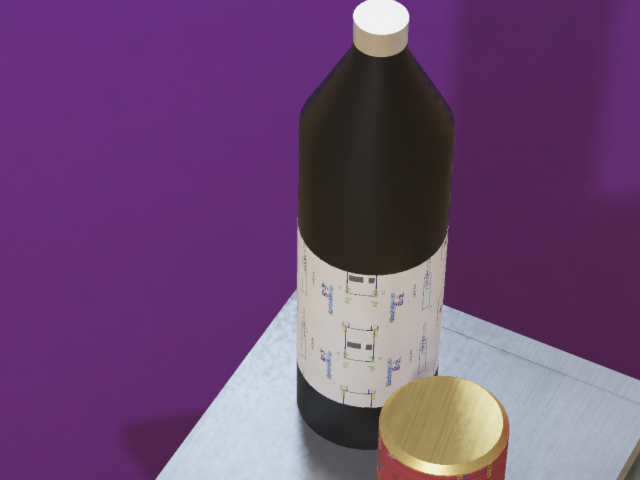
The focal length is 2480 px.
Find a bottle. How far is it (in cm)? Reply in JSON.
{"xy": [370, 229], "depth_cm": 138.9}
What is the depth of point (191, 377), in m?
2.220
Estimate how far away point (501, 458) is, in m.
1.394
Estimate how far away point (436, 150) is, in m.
1.371
